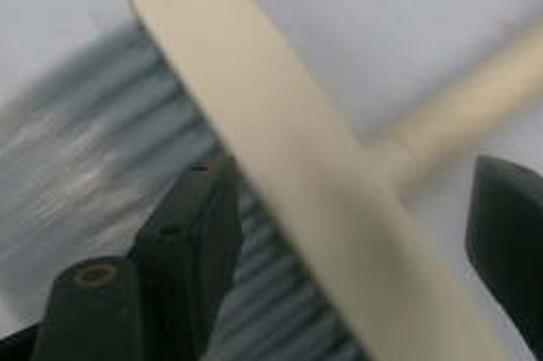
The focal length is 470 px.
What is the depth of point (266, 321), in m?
0.123
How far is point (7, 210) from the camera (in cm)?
12.9
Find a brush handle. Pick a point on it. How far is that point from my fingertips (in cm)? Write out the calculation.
Where the fingertips would meet: at (354, 204), depth ≈ 11.2 cm
Brush handle: at (430, 139), depth ≈ 16.3 cm
Forward = object depth − fingertip depth = 16.3 − 11.2 = 5.1 cm
Right of the fingertips ≈ 3.1 cm
Down from the fingertips ≈ -1.9 cm
Distance = √(forward² + right² + down²) = √(5.1² + 3.1² + (-1.9)²) = 6.3 cm
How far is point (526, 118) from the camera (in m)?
0.177
